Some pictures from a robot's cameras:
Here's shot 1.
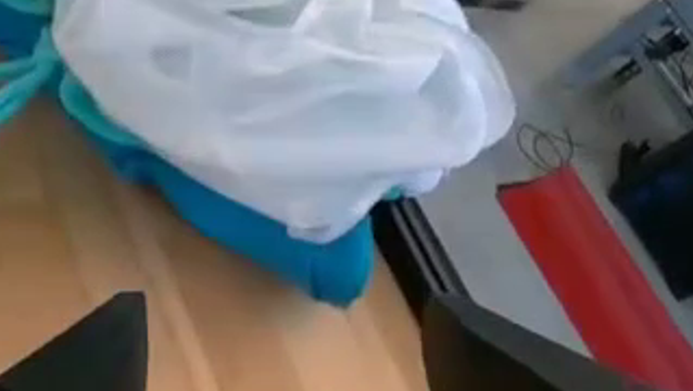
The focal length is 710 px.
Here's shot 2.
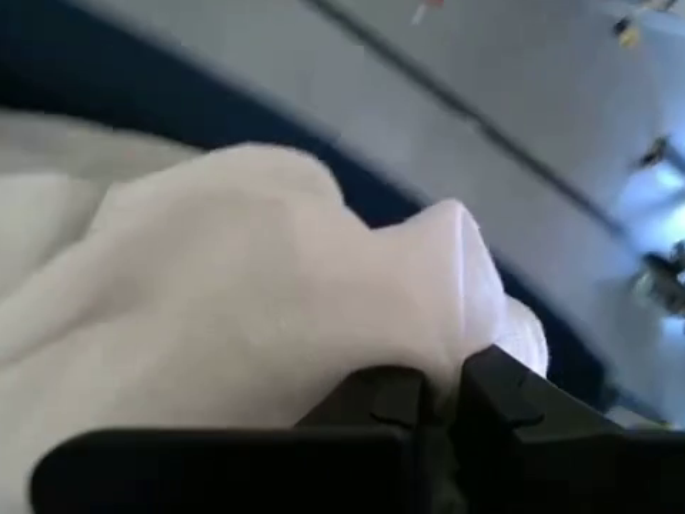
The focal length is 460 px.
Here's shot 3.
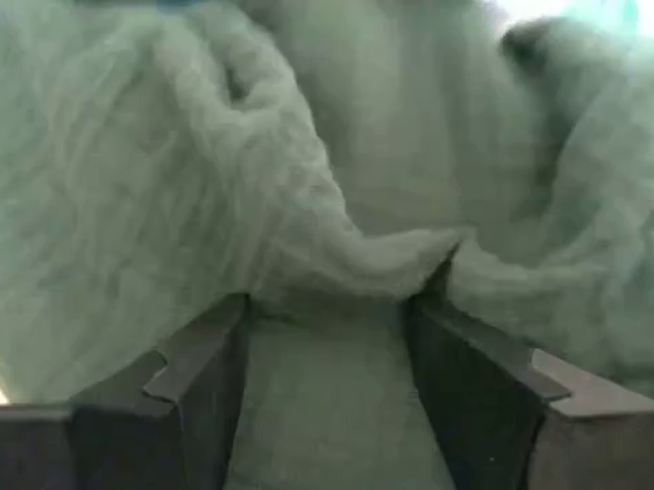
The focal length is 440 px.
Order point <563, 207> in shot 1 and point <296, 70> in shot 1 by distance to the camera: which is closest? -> Point <296, 70> in shot 1.
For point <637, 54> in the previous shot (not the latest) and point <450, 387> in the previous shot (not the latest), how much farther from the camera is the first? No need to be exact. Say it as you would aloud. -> Two thousand one hundred seventy-six millimetres.
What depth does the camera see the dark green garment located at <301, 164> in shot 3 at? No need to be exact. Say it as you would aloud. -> Eighty-nine millimetres.
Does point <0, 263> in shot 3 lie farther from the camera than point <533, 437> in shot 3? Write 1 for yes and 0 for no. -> 1
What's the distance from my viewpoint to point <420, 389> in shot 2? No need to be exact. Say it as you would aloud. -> Sixty-eight millimetres.
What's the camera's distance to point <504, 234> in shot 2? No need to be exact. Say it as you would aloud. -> One thousand six hundred fifty-nine millimetres.
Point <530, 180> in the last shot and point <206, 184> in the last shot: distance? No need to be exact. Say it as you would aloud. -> Seventy-five millimetres.
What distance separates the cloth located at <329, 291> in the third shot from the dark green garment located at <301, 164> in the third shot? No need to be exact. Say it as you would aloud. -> Twenty-eight millimetres.
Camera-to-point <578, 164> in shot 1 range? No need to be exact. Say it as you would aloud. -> Two thousand seven hundred ninety-one millimetres.
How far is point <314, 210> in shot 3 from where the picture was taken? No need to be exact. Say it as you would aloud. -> Eighty-nine millimetres.
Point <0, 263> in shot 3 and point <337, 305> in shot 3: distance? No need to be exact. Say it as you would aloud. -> Eighty millimetres.
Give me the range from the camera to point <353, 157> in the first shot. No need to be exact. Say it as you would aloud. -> Two hundred eighty-four millimetres.
